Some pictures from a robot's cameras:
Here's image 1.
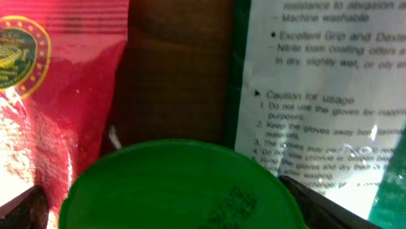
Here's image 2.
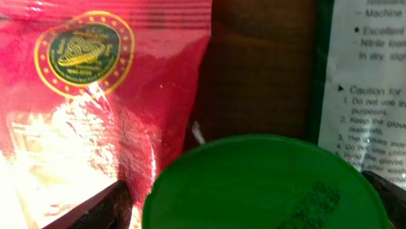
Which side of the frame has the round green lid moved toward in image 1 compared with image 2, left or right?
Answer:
left
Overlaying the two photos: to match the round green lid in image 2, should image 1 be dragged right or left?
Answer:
right
